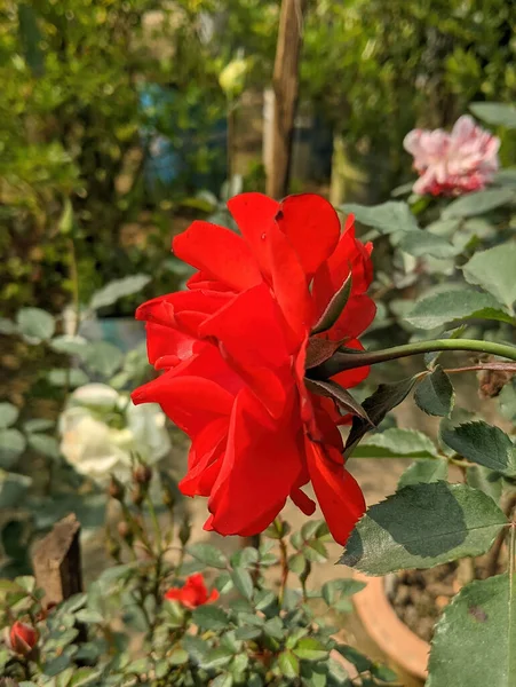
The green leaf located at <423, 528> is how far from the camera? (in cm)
26.9
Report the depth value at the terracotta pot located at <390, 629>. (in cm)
59.3
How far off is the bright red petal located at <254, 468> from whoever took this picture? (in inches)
10.5
